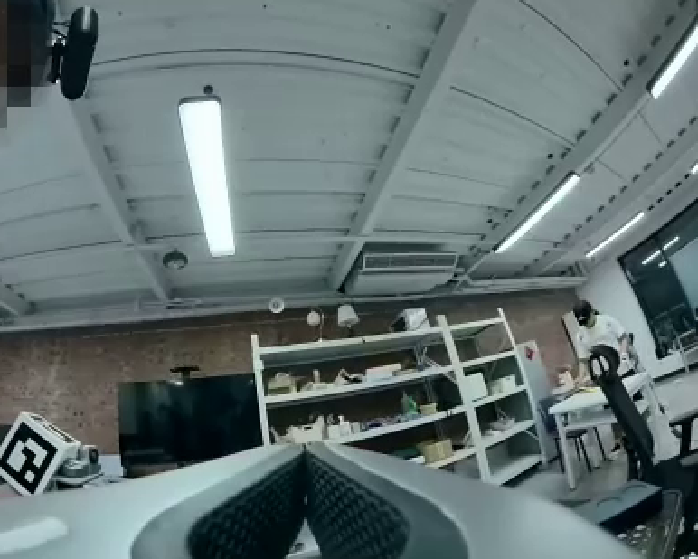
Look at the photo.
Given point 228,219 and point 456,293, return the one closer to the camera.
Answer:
point 228,219
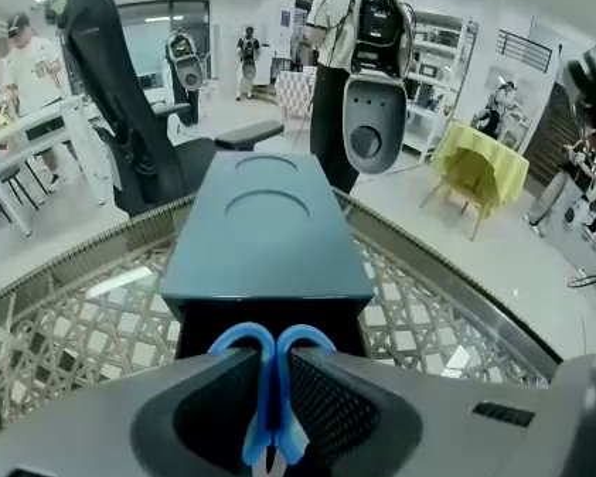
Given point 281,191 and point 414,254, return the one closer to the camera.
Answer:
point 281,191
